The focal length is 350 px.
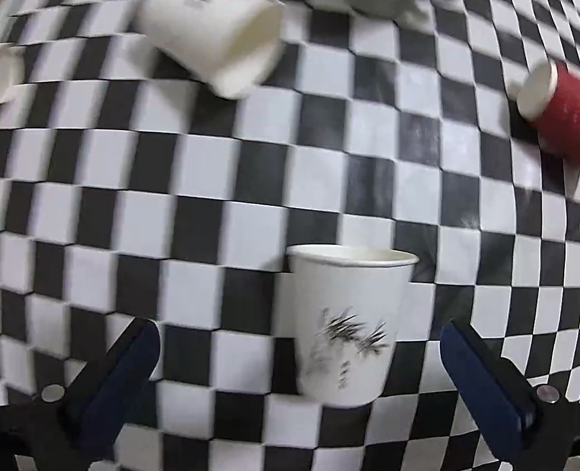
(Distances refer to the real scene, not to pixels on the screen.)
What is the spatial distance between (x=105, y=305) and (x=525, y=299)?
0.971 feet

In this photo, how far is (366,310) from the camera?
0.498 feet

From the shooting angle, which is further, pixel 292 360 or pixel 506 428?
pixel 292 360

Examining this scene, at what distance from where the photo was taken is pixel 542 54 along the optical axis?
233mm

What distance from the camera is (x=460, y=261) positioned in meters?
0.212

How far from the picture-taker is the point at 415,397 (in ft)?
0.672

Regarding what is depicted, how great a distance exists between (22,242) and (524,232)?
36.4 cm

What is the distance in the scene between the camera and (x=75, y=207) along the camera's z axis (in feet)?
0.628

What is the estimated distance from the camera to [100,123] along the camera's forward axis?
195 millimetres

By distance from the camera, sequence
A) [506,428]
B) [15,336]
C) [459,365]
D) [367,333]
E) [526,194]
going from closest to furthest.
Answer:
[506,428] → [459,365] → [367,333] → [15,336] → [526,194]

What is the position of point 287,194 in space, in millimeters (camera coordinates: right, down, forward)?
(-2, -24, 204)

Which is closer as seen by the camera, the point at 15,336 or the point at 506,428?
the point at 506,428

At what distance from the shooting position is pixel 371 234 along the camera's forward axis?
0.679ft

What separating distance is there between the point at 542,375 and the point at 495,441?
22.5 cm

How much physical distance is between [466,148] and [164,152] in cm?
20.4

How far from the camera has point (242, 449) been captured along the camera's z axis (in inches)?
7.60

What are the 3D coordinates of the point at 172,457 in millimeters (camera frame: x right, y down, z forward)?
(-80, 151, 189)

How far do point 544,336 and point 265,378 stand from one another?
0.222m

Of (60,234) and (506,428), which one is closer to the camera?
(506,428)

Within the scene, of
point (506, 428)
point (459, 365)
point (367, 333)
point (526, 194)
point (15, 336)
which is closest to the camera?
point (506, 428)

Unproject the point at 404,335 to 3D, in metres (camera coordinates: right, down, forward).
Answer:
(0.072, 0.065, 0.206)

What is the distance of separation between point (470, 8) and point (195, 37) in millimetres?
244

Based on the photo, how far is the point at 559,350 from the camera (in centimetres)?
21.8
